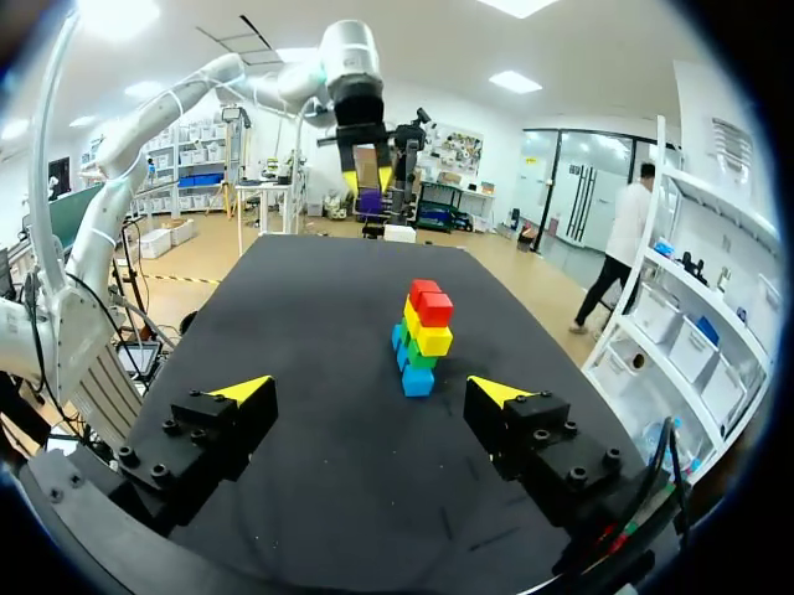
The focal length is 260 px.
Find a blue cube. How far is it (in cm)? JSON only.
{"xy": [417, 378], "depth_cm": 29.8}
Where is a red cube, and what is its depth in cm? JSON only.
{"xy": [437, 309], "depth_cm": 28.0}
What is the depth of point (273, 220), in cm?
339.8
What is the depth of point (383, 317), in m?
0.455
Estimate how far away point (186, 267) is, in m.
2.026
